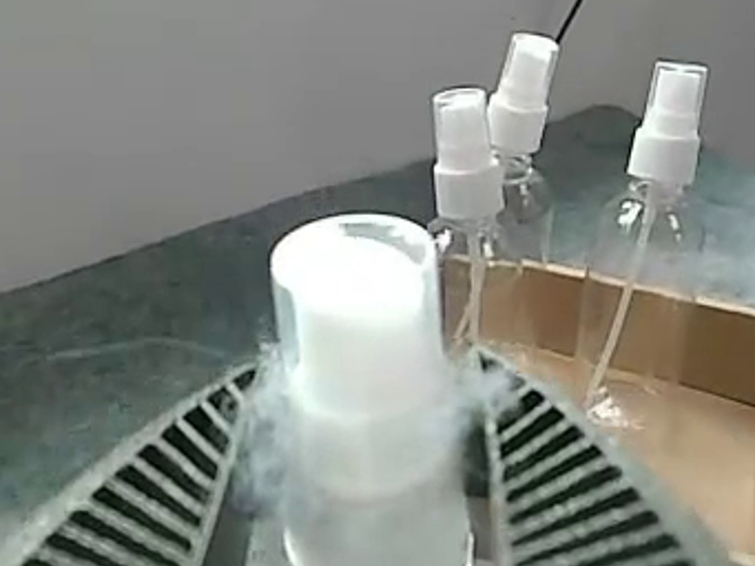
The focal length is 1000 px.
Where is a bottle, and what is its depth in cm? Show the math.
Pixel: (640, 277)
Edges: (595, 235), (700, 255)
Size in pixels = √((700 − 595)² + (255 − 235)²) = 107 px
Physical size ≈ 3.9 cm
Depth = focal length × physical size / size in pixels = 1000 × 3.9 / 107 = 36.4 cm
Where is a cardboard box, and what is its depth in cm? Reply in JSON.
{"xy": [716, 436], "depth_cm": 39.6}
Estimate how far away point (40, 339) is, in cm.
45.4
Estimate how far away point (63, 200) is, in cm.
49.9
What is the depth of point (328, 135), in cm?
59.8
